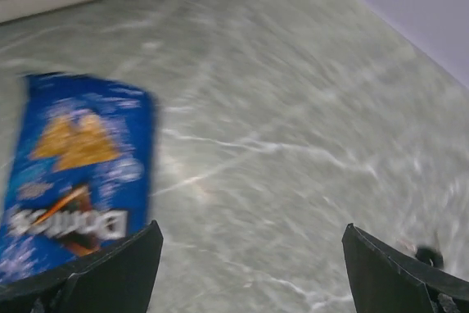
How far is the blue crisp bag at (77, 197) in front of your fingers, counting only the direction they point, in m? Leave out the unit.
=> 0.158
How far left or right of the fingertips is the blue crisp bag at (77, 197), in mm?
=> 216 to the left
